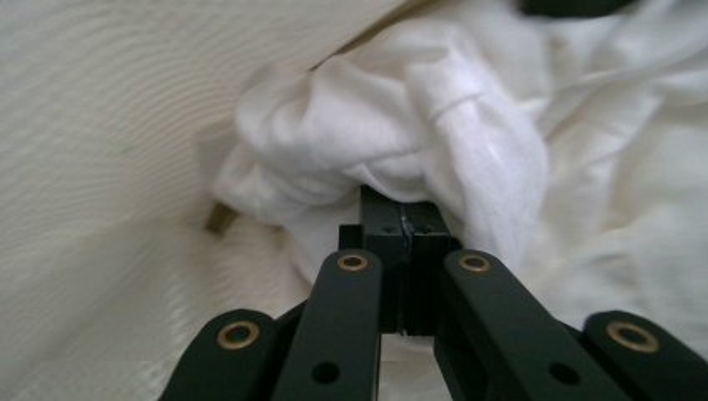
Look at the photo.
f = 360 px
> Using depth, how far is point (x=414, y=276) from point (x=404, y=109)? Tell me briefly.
Going straight from point (x=414, y=276) to point (x=404, y=109) covers 0.041 m.
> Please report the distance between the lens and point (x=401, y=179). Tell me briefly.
From the viewpoint of this photo, point (x=401, y=179) is 0.095 m away.
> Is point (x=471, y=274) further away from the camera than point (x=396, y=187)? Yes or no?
no
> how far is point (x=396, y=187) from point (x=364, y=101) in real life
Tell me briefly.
In the real scene, point (x=364, y=101) and point (x=396, y=187) are separated by 0.024 m, point to point.
